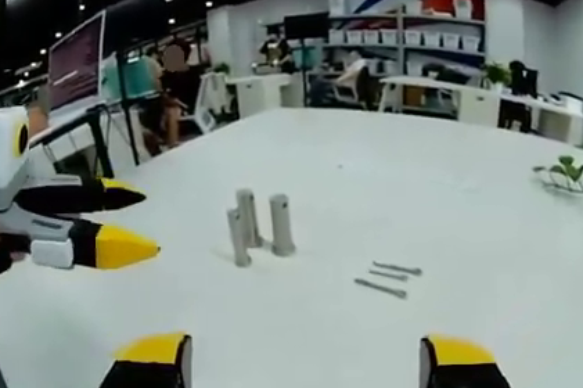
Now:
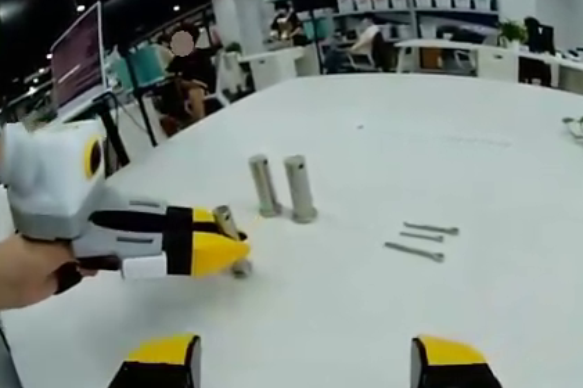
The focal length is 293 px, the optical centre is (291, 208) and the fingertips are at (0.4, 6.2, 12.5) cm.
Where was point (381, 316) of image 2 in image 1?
[349, 344]
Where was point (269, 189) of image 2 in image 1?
[253, 222]
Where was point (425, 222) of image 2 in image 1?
[392, 262]
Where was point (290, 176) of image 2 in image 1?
[273, 213]
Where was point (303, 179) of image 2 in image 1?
[286, 217]
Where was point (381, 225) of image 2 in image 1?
[353, 260]
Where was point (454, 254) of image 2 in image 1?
[418, 292]
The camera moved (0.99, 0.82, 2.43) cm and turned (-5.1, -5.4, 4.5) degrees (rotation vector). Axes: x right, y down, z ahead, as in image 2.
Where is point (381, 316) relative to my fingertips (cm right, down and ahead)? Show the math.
Same point in image 1: (349, 344)
Lens distortion: too large to triangulate
Depth by eye ≈ 18.2 cm
Right of the camera ≈ 6.0 cm
Down from the camera ≈ 7.3 cm
Offset = (right, down, depth) - fingertips = (6.0, 7.3, 18.2) - (0.4, 6.2, 12.5) = (5.6, 1.1, 5.7) cm
If I closed now, would that point be between the fingertips? no
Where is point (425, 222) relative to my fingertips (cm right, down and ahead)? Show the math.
Same point in image 1: (392, 262)
Lens distortion: small
Without the rotation = (392, 262) rotated by (5.1, 5.4, -4.5) degrees = (426, 228)
Parallax in y = 228 - 222 = 6 px, too small to triangulate
Depth by eye ≈ 25.2 cm
Right of the camera ≈ 12.4 cm
Down from the camera ≈ 1.3 cm
Offset = (right, down, depth) - fingertips = (12.4, 1.3, 25.2) - (0.4, 6.2, 12.5) = (12.0, -4.9, 12.7) cm
If I closed now, would that point be between the fingertips? no
